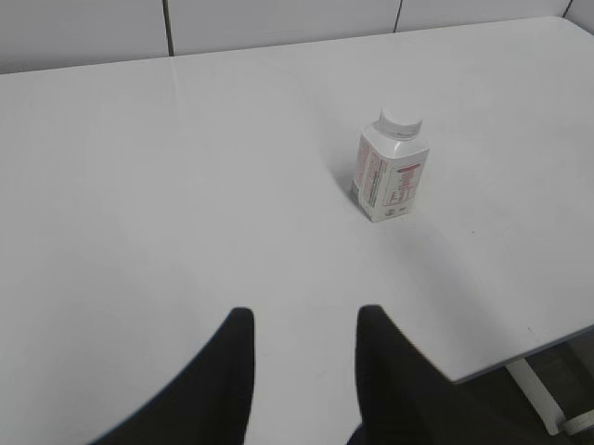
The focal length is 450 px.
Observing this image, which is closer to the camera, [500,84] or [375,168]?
[375,168]

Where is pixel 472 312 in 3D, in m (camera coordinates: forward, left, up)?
(0.387, -0.146, -0.087)

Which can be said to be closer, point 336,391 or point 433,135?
point 336,391

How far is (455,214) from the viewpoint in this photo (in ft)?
1.53

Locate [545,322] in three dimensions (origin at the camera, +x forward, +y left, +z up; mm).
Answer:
(385, -206, -94)

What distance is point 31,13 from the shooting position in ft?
1.87

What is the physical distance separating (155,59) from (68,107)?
0.15 meters

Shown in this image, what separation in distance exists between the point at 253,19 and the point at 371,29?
19.7cm

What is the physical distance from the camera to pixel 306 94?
1.983 feet

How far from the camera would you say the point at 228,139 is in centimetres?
52.7

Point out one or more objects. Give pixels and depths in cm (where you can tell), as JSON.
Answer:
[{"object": "cap", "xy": [400, 122], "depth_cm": 38.3}, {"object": "white leg", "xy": [544, 395]}, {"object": "bottle", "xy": [393, 177], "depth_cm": 40.9}]

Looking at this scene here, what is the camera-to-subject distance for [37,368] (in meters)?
0.33

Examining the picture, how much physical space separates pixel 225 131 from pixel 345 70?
8.64 inches

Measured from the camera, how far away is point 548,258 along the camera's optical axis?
0.43 meters

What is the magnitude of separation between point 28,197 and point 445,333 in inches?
15.87

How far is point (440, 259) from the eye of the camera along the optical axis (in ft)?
1.39

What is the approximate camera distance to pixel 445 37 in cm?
74.4

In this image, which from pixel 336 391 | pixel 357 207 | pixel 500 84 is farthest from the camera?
pixel 500 84
